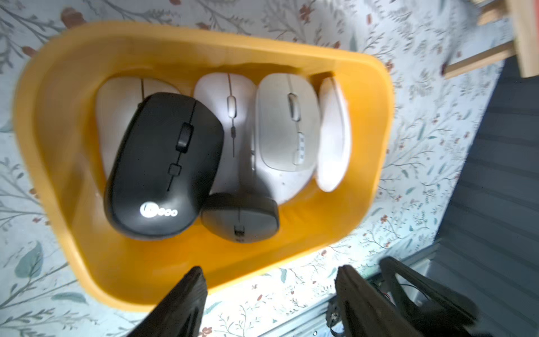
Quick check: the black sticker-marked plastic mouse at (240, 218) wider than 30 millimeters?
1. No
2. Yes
2.
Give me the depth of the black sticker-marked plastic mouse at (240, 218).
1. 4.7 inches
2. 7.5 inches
1.
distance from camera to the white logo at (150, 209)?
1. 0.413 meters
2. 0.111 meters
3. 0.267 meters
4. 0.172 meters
2.
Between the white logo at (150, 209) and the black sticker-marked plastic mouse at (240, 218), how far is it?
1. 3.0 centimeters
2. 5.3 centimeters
2.
